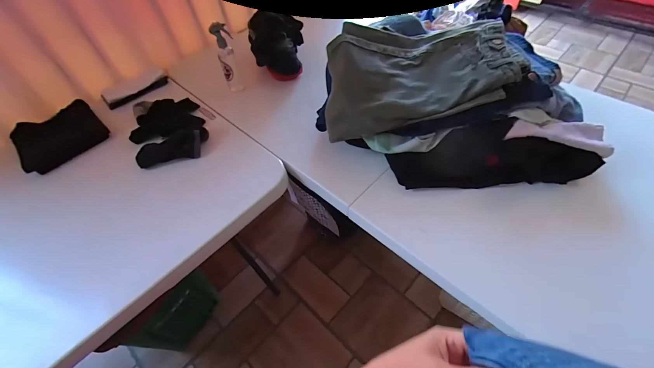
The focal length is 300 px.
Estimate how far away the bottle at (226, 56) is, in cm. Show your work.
Opposite edges: (216, 21), (239, 91)
Real size ~ 22.1 cm
Apparent size = sqrt((239 - 216)**2 + (91 - 21)**2) = 74 px
Distance = focal length * real size / apparent size = 300 * 22.1 / 74 = 89.6 cm
